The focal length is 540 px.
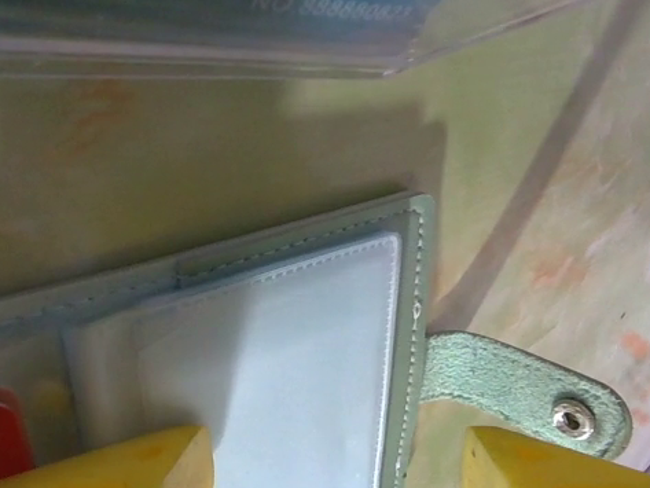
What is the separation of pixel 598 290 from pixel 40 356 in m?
0.201

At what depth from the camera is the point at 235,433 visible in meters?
0.096

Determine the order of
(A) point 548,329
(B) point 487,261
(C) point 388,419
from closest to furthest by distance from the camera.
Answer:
(C) point 388,419, (B) point 487,261, (A) point 548,329

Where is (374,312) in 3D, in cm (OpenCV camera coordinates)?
(1.0, 1.4, 10.9)

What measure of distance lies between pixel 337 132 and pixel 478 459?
60mm

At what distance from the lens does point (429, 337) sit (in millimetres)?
138

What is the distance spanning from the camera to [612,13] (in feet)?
0.476

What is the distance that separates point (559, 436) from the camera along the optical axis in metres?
0.125

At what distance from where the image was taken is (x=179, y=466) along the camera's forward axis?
7.6 centimetres

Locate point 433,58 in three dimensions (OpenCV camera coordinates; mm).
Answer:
(22, -37, 107)

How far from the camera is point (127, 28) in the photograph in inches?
2.68

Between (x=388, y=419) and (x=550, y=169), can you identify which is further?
(x=550, y=169)

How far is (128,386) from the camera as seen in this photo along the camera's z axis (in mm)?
79

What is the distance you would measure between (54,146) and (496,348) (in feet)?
0.353

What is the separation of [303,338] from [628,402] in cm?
28.2

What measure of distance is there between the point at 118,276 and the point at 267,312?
2.4 cm

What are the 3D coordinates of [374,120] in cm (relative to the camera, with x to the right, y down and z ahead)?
(0.9, -2.4, 10.3)

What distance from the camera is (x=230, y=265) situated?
8.8 centimetres

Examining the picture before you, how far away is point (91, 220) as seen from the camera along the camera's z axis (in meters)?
0.075

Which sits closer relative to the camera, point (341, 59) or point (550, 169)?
point (341, 59)

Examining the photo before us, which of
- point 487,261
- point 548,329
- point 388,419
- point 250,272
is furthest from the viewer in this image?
point 548,329

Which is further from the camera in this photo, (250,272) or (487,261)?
(487,261)
